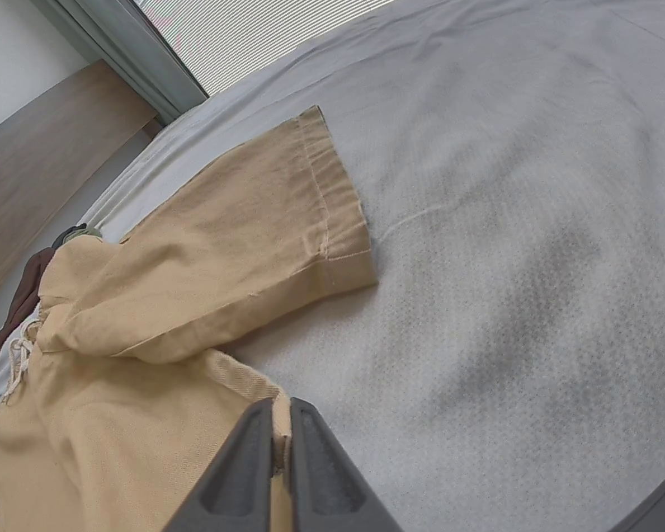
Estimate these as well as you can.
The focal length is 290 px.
Q1. which one is more distant point (207, 251) or point (14, 275)
A1. point (14, 275)

Q2. which one is more distant point (260, 116) or point (293, 324)
A2. point (260, 116)

Q3. which one is more distant point (174, 174) or point (150, 374)
A3. point (174, 174)

Q4. What's the distance from my viewpoint to point (226, 372)?
A4. 4.4 inches

